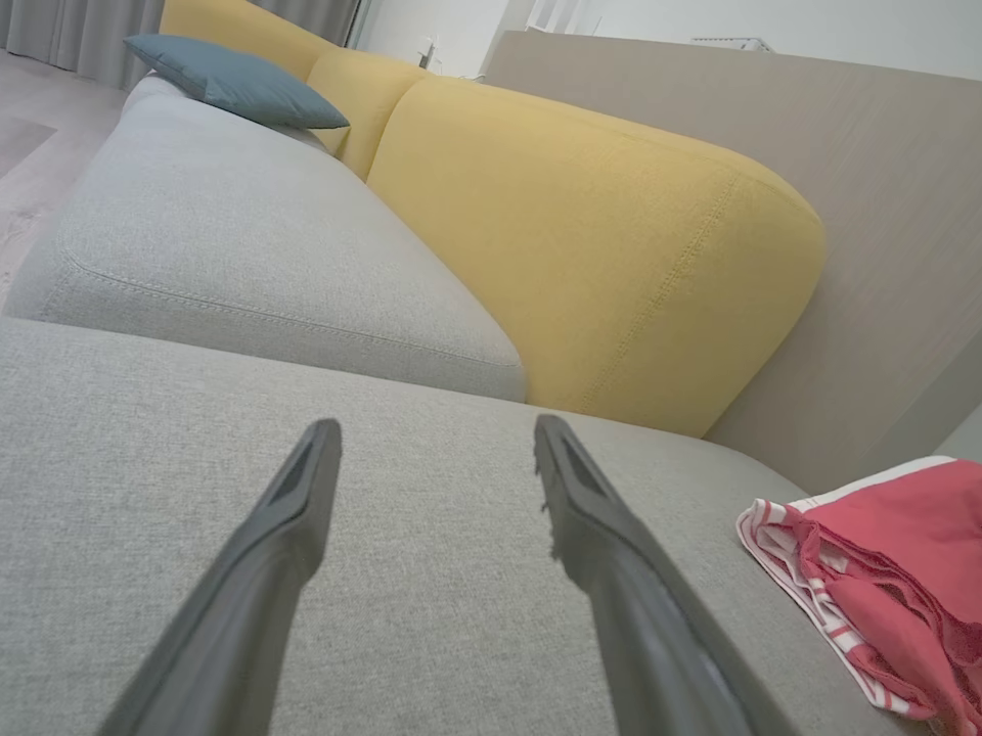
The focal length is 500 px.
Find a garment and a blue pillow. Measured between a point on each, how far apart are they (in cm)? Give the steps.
Garment: at (904, 582), depth: about 30.5 cm
Blue pillow: at (229, 83), depth: about 128.5 cm
Difference in the image plane: about 124.9 cm
Depth difference = 128.5 - 30.5 = 98.0 cm
Straight-line distance = sqrt(difference in the image plane^2 + depth difference^2) = sqrt(124.9^2 + 98.0^2) = 158.8 cm
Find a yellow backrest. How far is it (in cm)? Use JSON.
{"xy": [596, 235], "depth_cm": 66.6}
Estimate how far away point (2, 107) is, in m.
1.702
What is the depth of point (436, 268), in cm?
82.8
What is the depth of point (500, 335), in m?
0.705
